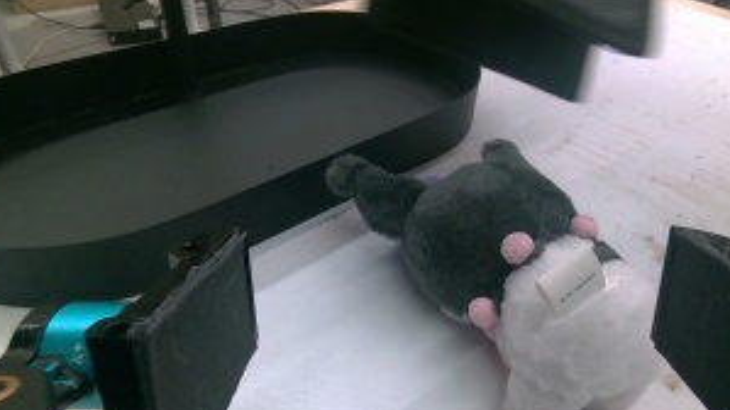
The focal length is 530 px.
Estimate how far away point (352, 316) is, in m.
0.203
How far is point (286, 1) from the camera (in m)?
2.037
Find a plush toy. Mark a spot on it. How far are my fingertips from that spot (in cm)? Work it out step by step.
Where the fingertips would meet: pixel (453, 286), depth ≈ 11.4 cm
Plush toy: pixel (513, 267), depth ≈ 17.0 cm
Forward = object depth - fingertip depth = 17.0 - 11.4 = 5.6 cm
Right of the fingertips ≈ 2.4 cm
Down from the fingertips ≈ -0.2 cm
Distance = √(forward² + right² + down²) = √(5.6² + 2.4² + (-0.2)²) = 6.1 cm
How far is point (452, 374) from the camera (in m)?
0.186
